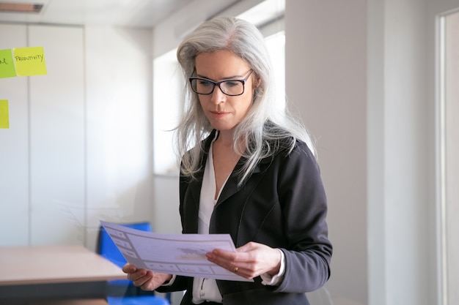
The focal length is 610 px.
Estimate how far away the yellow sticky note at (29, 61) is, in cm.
238.7
